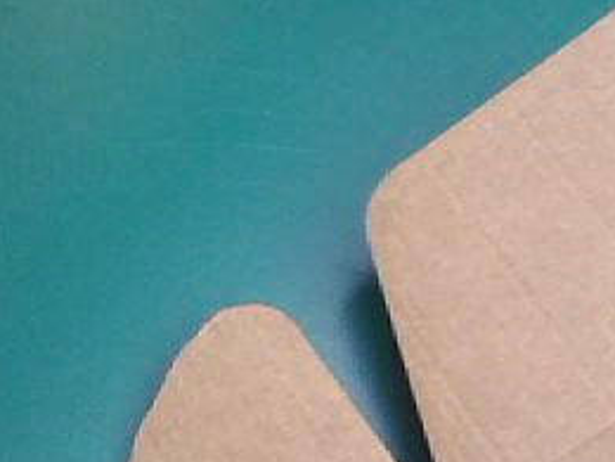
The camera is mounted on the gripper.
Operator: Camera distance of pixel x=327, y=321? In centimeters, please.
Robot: Close to 37.4 centimeters.
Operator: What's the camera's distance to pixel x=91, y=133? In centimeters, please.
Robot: About 40.2 centimeters from the camera.
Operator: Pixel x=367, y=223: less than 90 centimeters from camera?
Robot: yes
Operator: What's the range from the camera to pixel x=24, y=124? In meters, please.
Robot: Pixel x=24, y=124 sits about 0.404 meters away.
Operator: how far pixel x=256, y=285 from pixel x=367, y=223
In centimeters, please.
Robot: Approximately 4.1 centimeters.
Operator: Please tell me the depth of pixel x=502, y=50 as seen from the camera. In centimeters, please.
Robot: Its depth is about 41.9 centimeters.
